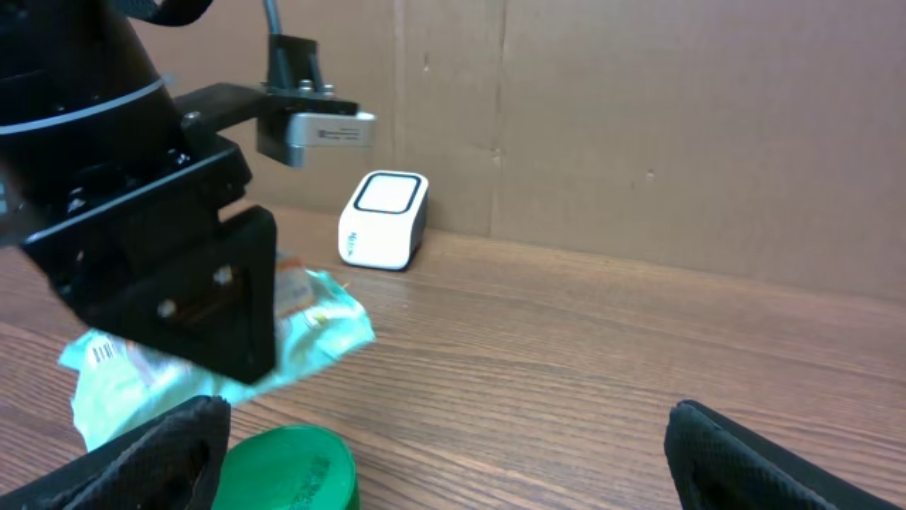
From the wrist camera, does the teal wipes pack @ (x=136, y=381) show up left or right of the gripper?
Left
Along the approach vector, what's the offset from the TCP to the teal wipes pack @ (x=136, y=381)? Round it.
About 7 cm
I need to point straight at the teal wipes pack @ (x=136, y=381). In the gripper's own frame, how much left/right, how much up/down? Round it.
12 cm left, 5 cm down
